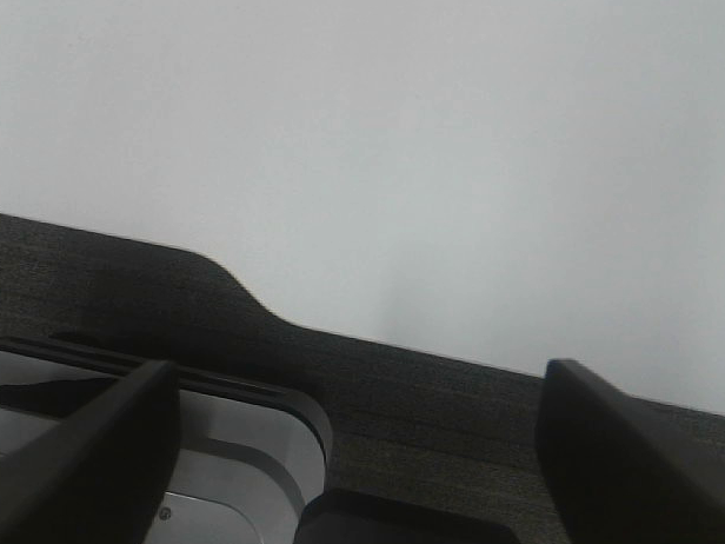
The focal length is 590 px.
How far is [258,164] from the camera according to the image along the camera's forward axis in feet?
0.918

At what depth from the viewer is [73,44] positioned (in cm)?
28.5

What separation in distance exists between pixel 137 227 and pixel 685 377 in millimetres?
263

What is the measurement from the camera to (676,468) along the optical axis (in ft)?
0.263

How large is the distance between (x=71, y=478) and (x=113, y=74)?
0.253 meters

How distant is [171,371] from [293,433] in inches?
25.40

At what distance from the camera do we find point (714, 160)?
10.72 inches

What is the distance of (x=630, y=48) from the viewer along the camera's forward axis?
274 mm

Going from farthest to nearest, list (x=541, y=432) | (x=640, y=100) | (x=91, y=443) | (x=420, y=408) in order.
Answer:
(x=420, y=408) > (x=640, y=100) > (x=541, y=432) > (x=91, y=443)

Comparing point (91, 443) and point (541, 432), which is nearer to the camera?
point (91, 443)

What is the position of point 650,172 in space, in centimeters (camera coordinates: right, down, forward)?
(13.3, -4.6, 27.3)

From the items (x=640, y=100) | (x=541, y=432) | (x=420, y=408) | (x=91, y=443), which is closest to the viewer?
(x=91, y=443)

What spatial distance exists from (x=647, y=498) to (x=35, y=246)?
1202 millimetres

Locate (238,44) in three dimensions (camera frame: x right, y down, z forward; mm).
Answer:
(-60, -110, 281)

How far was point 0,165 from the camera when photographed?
0.935ft

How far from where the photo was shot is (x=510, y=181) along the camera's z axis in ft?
0.903

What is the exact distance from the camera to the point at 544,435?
11.9 cm

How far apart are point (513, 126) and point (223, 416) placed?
0.571 metres

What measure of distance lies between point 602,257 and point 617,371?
52 mm

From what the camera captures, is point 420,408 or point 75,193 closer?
point 75,193

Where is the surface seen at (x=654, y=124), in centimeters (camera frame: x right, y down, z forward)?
(13.5, -6.9, 27.3)

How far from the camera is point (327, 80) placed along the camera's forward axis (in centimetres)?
27.9

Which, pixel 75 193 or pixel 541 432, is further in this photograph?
pixel 75 193
